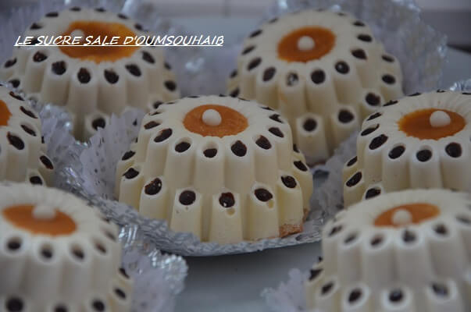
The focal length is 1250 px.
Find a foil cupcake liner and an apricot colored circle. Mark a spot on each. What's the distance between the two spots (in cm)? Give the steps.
Foil cupcake liner: pixel (102, 182), depth ~ 30.0 cm
Apricot colored circle: pixel (97, 49), depth ~ 31.8 cm
Offset across the image ~ 3.4 cm
Depth offset = 31.8 - 30.0 = 1.8 cm
Total distance = sqrt(offset across the image**2 + depth offset**2) = sqrt(3.4**2 + 1.8**2) = 3.8 cm
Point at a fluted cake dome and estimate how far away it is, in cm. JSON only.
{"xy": [217, 171], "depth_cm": 27.9}
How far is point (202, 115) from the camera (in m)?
0.290
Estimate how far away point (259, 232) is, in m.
0.284
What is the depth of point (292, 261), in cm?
28.5
